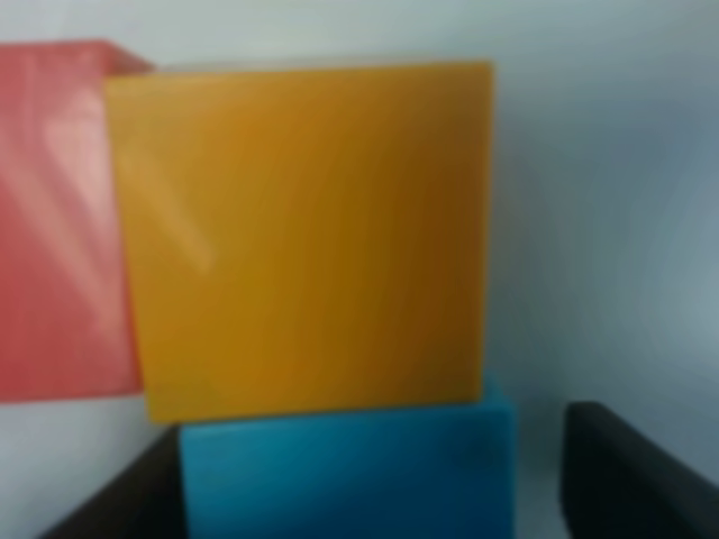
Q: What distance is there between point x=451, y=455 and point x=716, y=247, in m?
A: approx. 0.062 metres
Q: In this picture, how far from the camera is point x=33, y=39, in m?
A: approx. 0.110 metres
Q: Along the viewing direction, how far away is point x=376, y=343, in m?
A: approx. 0.096 metres
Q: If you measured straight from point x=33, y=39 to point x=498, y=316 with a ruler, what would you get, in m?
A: approx. 0.090 metres
